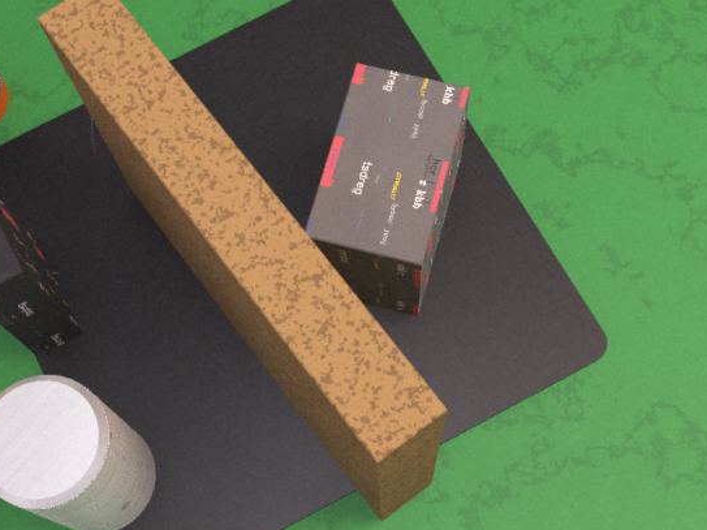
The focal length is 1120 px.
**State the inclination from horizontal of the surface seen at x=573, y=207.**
roughly 0 deg

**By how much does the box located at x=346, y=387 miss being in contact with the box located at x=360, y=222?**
roughly 16 millimeters

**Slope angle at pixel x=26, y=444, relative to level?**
roughly 0 deg

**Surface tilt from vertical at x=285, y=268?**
roughly 90 deg

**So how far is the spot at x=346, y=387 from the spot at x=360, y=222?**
roughly 158 millimeters

